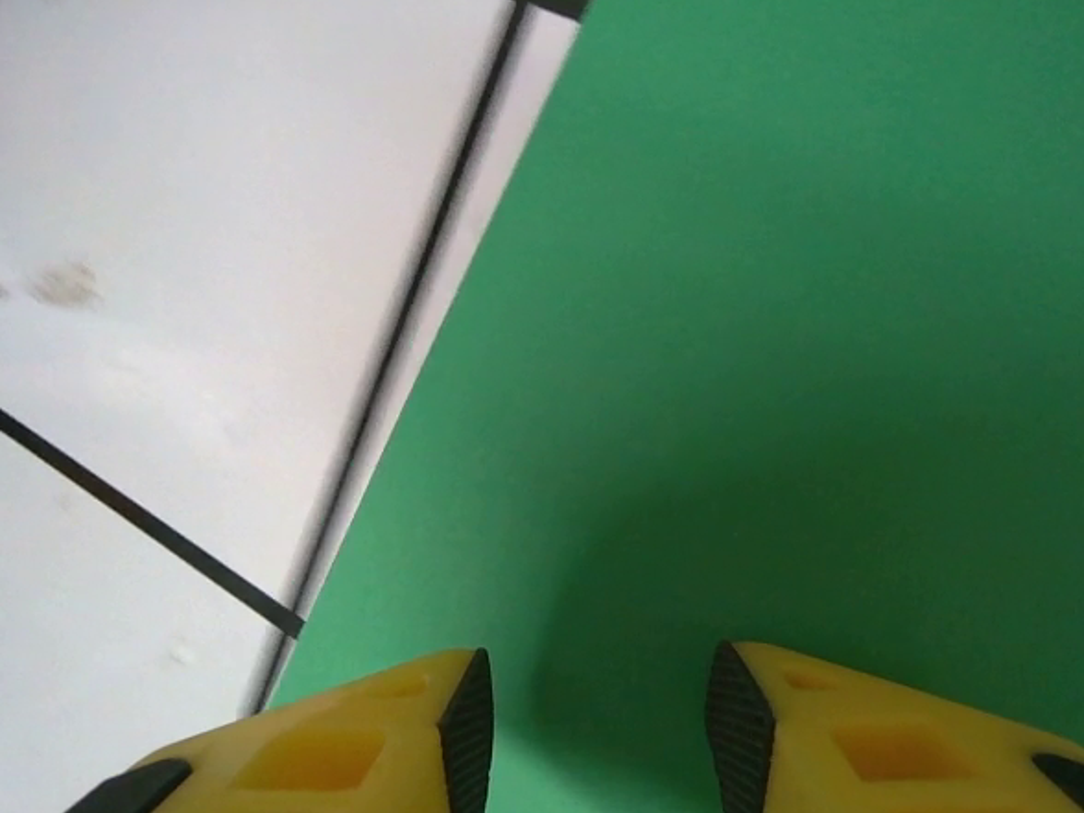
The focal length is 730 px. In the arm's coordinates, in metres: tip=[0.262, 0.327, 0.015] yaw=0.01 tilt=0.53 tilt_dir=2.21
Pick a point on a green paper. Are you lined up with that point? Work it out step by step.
Green paper: pixel (804, 362)
Going straight down, the gripper lands at: (618, 667)
Gap right in the image ≈ 0.024 m
Gap up in the image ≈ 0.040 m
Image right, in the arm's axes = (cos(yaw), sin(yaw)) = (cos(0.01), sin(0.01)) = (1.000, 0.010)
Image up, in the arm's axes = (-sin(yaw), cos(yaw)) = (-0.010, 1.000)
Move = gap right × image right + gap up × image up = 0.024 × (1.000, 0.010) + 0.040 × (-0.010, 1.000) = (0.024, 0.040) m
Goal = tip + move = (0.262, 0.327) + (0.024, 0.040) = (0.286, 0.367) m
Distance to move = √(0.024² + 0.040²) = 0.047 m
Lined up (within 0.02 m)? 0.047 ≥ 0.02, so no
